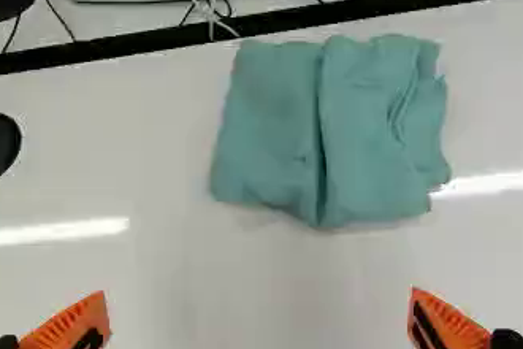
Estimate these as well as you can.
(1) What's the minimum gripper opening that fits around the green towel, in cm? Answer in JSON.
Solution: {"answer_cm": 21.4}
